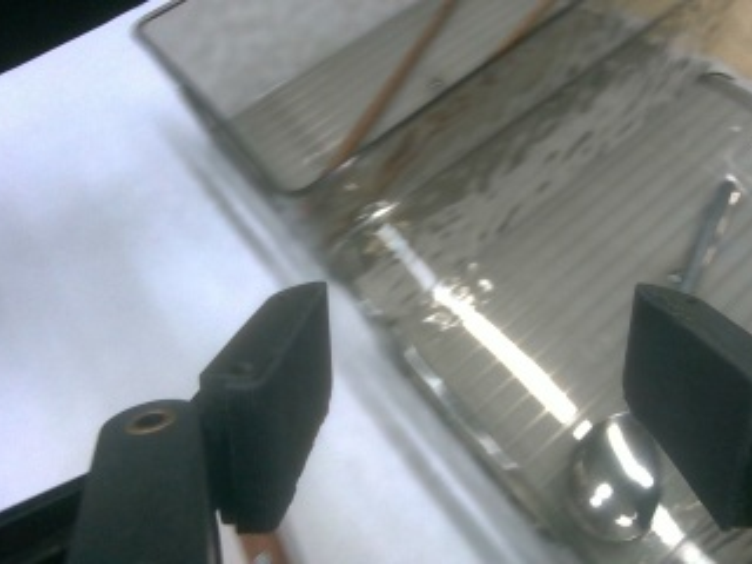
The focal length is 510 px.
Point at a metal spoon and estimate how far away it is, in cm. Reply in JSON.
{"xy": [616, 478], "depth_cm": 19.9}
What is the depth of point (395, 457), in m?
0.220
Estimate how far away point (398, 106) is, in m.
0.309
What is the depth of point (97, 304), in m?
0.269
